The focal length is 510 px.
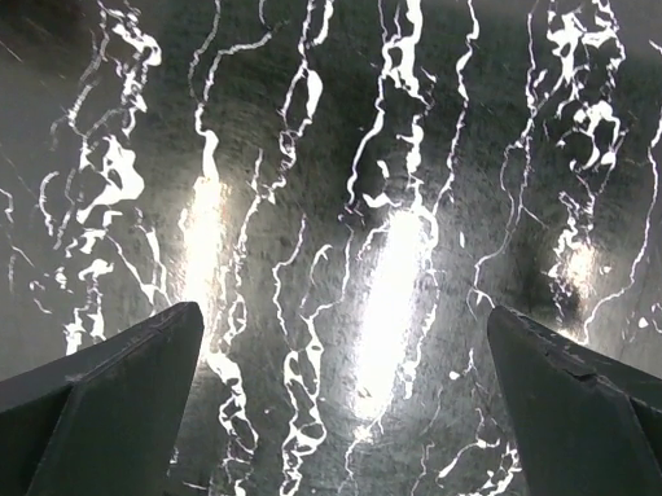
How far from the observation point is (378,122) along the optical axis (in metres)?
0.315

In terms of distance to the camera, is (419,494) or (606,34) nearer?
(606,34)

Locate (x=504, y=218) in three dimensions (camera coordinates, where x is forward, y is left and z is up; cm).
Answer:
(32.6, -11.3, 1.9)

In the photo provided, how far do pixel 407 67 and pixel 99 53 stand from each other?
186mm

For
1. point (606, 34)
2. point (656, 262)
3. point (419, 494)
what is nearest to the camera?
point (606, 34)

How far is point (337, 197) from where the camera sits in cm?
32.3

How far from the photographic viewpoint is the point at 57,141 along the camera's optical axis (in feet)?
1.039

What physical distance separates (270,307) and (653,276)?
0.261 m

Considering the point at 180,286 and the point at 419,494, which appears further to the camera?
the point at 419,494

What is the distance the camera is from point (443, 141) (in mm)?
317

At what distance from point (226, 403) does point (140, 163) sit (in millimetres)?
168

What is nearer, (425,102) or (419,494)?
(425,102)

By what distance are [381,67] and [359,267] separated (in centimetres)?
12.6

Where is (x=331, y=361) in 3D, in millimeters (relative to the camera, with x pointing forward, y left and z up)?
(343, 0, -78)

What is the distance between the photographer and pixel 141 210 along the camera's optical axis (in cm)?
32.4

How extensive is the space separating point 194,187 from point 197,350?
18.9cm

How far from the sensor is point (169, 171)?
320 mm

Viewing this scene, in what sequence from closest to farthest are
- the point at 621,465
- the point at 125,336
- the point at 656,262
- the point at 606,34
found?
1. the point at 621,465
2. the point at 125,336
3. the point at 606,34
4. the point at 656,262

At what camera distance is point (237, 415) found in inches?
13.75

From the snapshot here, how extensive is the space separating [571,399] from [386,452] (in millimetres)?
284

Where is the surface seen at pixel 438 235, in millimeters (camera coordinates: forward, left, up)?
(328, -70, 8)

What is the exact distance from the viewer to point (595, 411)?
8.7cm

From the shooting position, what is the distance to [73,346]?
340 millimetres
